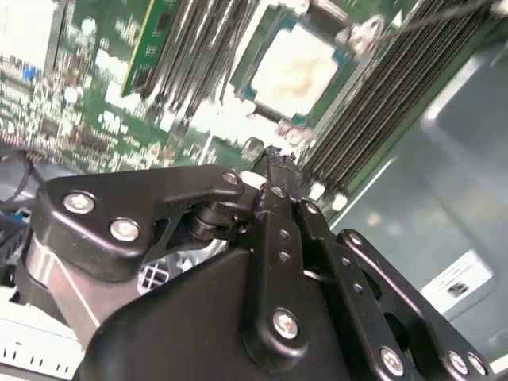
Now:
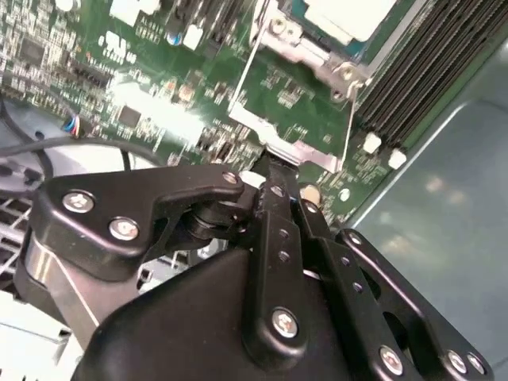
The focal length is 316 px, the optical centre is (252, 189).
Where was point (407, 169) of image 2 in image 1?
[351, 208]
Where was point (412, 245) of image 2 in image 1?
hidden
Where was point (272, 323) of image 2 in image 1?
on the gripper
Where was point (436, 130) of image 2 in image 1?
[375, 177]
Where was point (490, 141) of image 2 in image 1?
[405, 197]
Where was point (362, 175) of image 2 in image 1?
hidden
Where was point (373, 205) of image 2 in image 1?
hidden
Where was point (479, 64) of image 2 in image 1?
[407, 125]
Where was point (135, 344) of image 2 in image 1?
on the gripper
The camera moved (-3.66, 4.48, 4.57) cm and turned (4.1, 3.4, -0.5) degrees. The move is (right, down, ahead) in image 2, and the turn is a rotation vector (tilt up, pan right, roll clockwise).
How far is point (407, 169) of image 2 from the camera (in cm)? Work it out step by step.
Match in image 1: (351, 208)
Lens distortion: small
With the camera's turn undone = (351, 208) rotated by (-4.1, -3.4, 0.5) degrees = (331, 231)
Disparity in x = 331 - 407 = -76 px
Pixels from centre = 331 - 252 = 79 px
Depth = (focal length × move right - pixels from centre × move ahead) / disparity = (316 × (-3.66) - 79 × 4.57) / (-76) = (-1156.56 - 361.03) / (-76) = -1517.59 / (-76) = 20.0 cm
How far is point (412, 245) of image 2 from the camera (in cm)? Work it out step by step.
Match in image 1: hidden, so can't triangulate
Estimated depth ≈ 23.5 cm
